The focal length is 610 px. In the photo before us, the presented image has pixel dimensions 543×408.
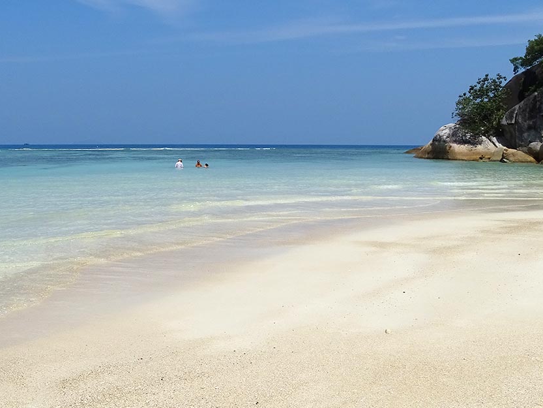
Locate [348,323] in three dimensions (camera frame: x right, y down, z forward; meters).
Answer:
(0.59, 0.93, 4.80)

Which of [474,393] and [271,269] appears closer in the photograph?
[474,393]

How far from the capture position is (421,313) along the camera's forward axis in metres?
5.05

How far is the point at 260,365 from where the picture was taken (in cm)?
393

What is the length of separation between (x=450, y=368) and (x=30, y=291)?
4085mm

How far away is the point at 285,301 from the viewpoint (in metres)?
5.46

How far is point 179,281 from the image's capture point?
6322 millimetres

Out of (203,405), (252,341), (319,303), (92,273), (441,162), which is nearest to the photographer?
(203,405)

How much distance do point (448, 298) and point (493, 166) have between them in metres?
30.6

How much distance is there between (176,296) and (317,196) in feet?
37.6

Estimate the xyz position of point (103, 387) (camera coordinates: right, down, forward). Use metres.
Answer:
(-1.00, 1.09, 3.59)

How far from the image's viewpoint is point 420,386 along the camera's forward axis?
3.59 metres

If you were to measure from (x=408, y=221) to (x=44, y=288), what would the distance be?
22.3 feet

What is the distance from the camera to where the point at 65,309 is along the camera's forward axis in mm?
5296

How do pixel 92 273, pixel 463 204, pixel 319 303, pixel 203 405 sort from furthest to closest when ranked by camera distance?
1. pixel 463 204
2. pixel 92 273
3. pixel 319 303
4. pixel 203 405

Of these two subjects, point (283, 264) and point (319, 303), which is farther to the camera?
point (283, 264)

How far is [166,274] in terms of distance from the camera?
671cm

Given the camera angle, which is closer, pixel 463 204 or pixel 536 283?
pixel 536 283

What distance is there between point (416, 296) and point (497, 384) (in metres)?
1.94

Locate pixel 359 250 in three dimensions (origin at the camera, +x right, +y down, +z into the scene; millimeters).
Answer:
(1124, 596, 7965)

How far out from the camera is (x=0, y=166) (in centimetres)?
3872

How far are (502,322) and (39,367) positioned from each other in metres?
3.38

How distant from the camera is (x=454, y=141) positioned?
44.5 m
